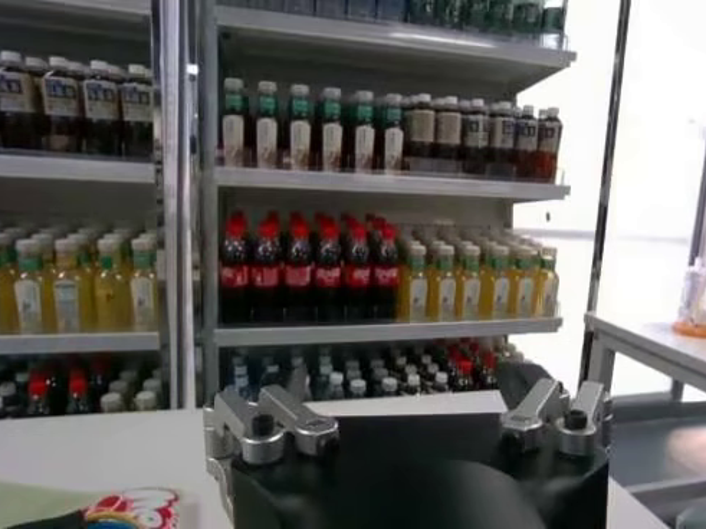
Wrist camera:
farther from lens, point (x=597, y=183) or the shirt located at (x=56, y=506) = point (x=597, y=183)
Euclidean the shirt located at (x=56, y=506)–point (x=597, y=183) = 193.1cm
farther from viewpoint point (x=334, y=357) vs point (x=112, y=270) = point (x=334, y=357)
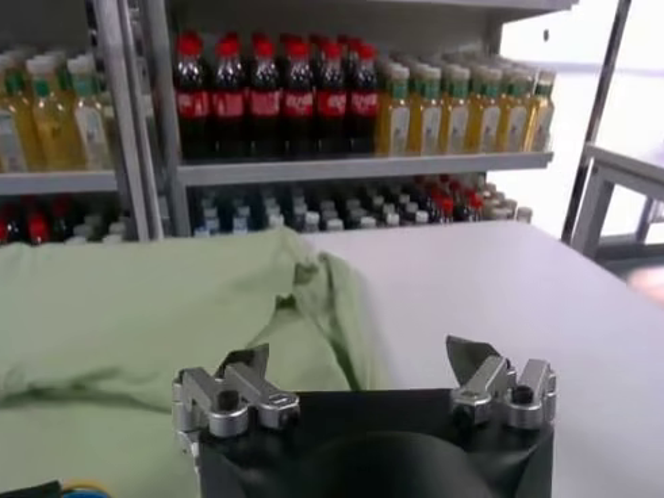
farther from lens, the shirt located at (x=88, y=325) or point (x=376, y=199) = point (x=376, y=199)
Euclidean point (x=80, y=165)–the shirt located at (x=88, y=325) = 70.1cm
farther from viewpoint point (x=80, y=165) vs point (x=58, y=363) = point (x=80, y=165)
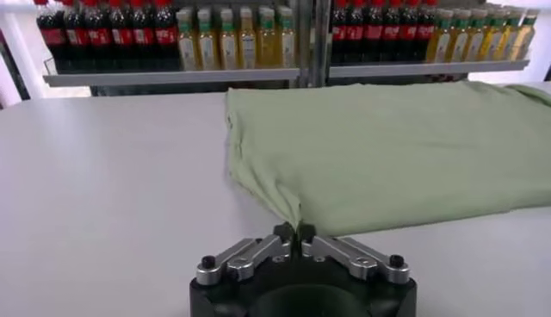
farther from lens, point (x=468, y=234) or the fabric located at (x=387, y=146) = the fabric located at (x=387, y=146)
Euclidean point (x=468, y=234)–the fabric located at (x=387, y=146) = 15.4cm
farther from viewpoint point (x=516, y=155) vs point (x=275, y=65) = point (x=275, y=65)
